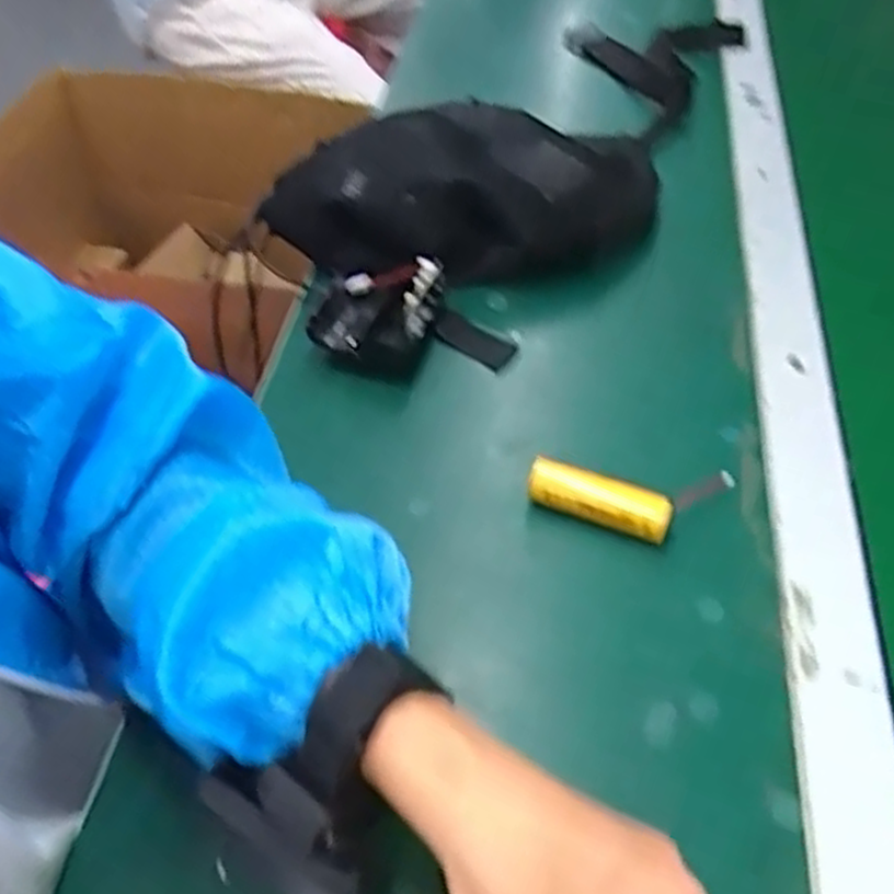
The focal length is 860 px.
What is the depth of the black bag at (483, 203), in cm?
59.6
